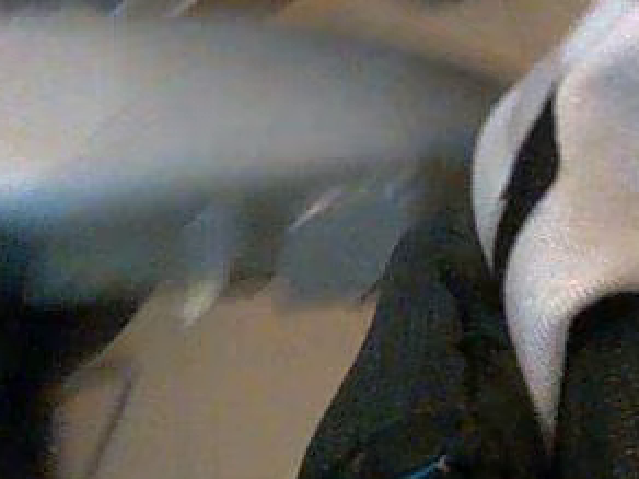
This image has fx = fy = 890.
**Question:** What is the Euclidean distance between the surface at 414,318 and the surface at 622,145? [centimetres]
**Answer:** Estimated: 2.1 centimetres.

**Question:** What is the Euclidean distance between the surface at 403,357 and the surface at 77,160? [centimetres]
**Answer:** Estimated: 19.2 centimetres.

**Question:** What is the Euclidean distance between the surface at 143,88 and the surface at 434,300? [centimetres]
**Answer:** Estimated: 20.0 centimetres.

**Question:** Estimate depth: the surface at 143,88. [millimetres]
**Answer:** Looks like 256 millimetres.

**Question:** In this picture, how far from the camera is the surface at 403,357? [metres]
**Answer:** The surface at 403,357 sits about 0.068 metres away.

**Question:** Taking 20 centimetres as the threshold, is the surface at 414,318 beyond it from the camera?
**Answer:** Nope.

